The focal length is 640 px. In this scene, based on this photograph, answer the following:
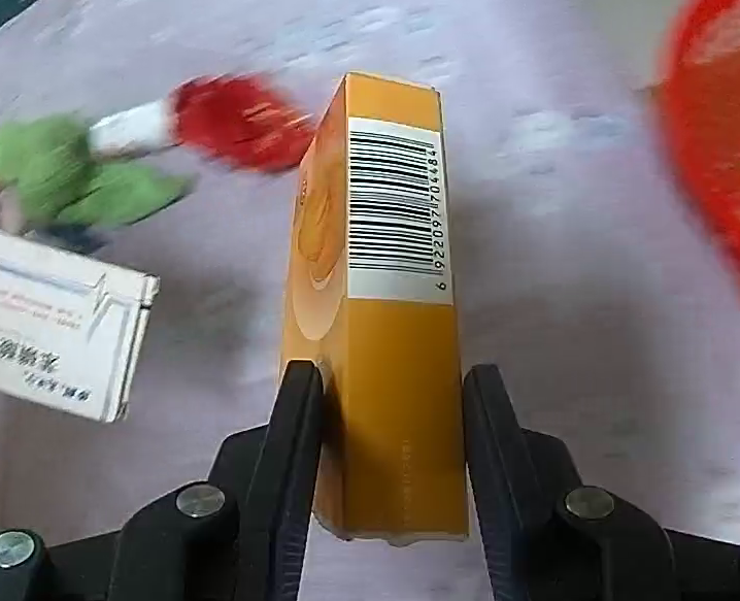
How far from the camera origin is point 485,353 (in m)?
0.24

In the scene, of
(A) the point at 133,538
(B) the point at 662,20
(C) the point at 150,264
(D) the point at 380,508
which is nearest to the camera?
(A) the point at 133,538

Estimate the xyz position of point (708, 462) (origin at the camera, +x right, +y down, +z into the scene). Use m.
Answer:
(0.113, 0.058, 0.188)

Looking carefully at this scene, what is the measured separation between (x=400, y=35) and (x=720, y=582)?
1.105ft

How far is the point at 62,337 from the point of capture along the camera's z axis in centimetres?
16.6

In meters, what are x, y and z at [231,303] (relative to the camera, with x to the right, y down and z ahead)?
(-0.068, 0.002, 0.305)

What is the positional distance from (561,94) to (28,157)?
0.31 meters

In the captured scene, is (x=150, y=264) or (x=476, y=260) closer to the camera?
(x=476, y=260)

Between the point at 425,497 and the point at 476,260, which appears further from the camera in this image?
the point at 476,260

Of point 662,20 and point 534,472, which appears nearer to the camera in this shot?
point 534,472

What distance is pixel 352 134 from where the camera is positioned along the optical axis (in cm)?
12.6

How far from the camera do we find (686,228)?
22.9 centimetres

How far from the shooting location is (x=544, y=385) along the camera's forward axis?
225 millimetres

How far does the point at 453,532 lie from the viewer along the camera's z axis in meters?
0.10

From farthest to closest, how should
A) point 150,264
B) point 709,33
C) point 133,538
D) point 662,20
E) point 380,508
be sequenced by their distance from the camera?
point 662,20, point 150,264, point 709,33, point 380,508, point 133,538

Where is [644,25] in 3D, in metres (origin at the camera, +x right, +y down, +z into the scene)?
(0.618, -0.601, 1.221)

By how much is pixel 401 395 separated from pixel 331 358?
0.052 feet

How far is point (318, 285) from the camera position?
0.13 metres

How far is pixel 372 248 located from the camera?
0.12 meters

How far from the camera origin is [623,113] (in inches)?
10.29

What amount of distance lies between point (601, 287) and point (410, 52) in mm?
181

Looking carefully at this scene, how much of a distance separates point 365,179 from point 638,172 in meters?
0.17

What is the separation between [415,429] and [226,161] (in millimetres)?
264
